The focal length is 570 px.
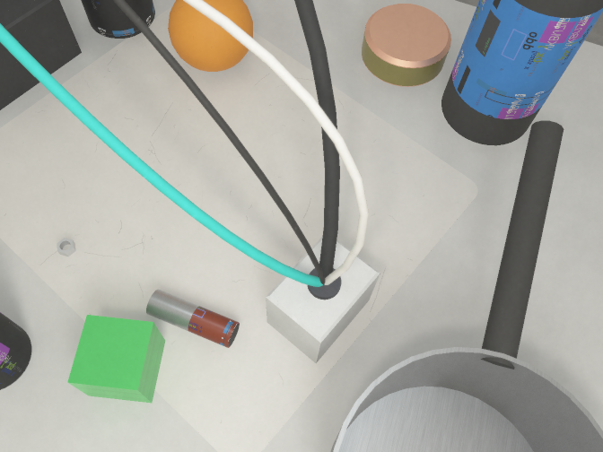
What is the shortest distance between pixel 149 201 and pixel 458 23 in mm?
376

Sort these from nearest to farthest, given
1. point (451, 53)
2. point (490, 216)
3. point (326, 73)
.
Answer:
1. point (326, 73)
2. point (490, 216)
3. point (451, 53)

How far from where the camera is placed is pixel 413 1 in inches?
24.61

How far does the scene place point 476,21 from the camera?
0.46 m

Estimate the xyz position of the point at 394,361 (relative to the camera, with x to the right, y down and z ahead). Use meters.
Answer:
(0.072, 0.106, 0.443)

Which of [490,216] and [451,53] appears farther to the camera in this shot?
[451,53]

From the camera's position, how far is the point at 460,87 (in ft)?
1.67

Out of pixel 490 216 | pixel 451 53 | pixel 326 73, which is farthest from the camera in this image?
pixel 451 53

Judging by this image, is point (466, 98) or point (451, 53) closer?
point (466, 98)

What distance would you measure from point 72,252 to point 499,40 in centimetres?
38.2

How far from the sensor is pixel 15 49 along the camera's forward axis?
0.985ft

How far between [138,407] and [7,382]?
96 millimetres

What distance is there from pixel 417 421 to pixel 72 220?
32.6cm

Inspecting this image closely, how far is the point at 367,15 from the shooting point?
613mm

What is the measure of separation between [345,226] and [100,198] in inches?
8.52

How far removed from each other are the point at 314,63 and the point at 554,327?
0.963ft

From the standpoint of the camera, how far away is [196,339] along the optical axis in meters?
0.45

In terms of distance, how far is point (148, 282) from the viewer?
46.6 cm

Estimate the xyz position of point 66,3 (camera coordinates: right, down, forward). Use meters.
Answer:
(-0.249, -0.237, 0.606)

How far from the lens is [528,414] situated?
15.48 inches

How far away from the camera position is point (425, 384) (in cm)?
42.6

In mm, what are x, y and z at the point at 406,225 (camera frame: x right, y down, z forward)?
(91, 0, 498)
